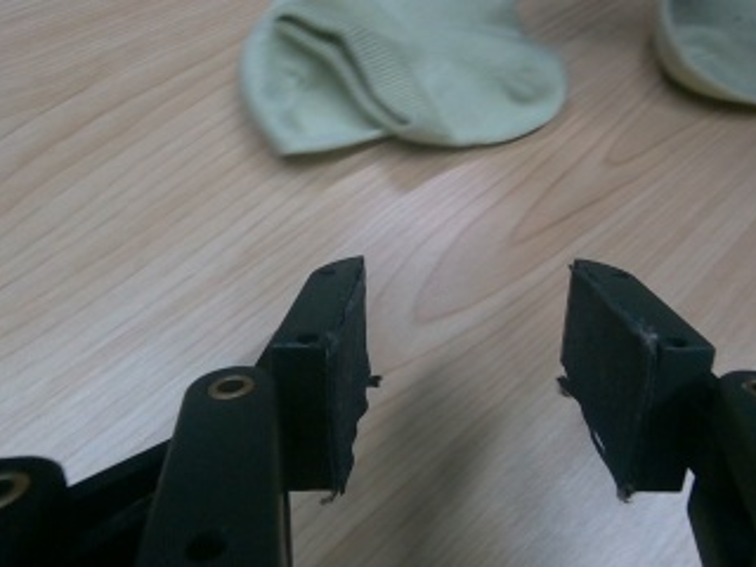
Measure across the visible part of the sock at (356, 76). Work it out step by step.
Physical span ≈ 10.7 cm
Edges: (242, 76), (563, 76)
Span in pixels = 563 - 242 = 321 px
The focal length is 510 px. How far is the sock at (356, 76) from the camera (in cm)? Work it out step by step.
Depth = focal length · physical span / span in pixels = 510 · 10.7 / 321 = 17.0 cm
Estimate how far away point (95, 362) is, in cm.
12.2
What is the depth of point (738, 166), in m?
0.177
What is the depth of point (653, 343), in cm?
7.3
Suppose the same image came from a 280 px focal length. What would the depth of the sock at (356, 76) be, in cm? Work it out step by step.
Depth = focal length · physical span / span in pixels = 280 · 10.7 / 321 = 9.3 cm
